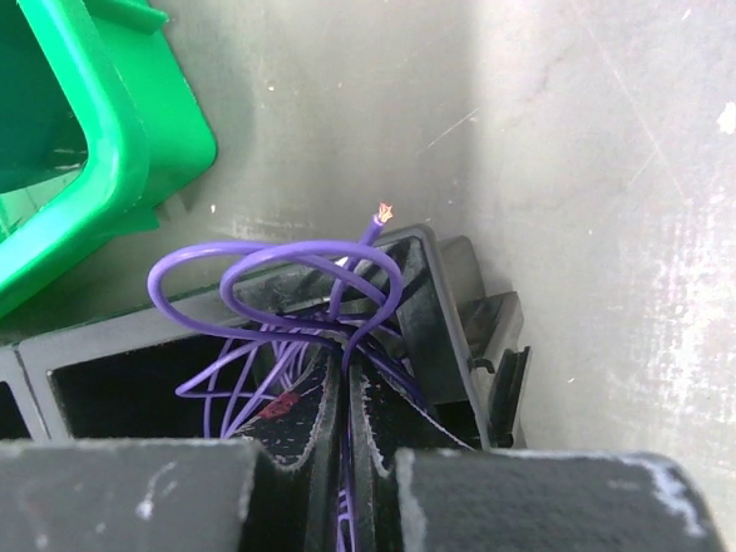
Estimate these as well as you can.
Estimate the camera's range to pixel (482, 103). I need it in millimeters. Approximately 150 mm.
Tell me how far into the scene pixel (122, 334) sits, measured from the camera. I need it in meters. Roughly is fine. Approximately 0.12 m.
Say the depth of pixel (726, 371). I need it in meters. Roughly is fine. Approximately 0.14 m.
